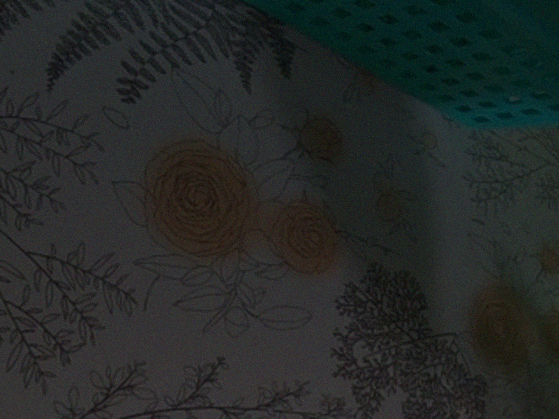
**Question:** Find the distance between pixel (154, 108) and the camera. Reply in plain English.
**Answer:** It's roughly 22.8 centimetres from the lens.

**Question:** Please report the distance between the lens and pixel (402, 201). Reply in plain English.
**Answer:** It's roughly 27.7 centimetres from the lens.

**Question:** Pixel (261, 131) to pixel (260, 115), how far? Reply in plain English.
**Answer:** Roughly 0.6 centimetres in a straight line.

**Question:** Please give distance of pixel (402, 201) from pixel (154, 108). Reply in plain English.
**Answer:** roughly 10.6 centimetres

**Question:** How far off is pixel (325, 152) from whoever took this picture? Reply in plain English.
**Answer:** Close to 26.1 centimetres.

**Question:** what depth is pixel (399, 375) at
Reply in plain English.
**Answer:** Around 25.5 centimetres.

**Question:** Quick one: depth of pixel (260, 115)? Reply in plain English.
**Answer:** Approximately 25.0 centimetres.

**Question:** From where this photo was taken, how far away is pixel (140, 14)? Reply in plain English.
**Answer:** It's roughly 23.4 centimetres from the lens.

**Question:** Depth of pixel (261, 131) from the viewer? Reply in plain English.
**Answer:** Its depth is about 24.8 centimetres.

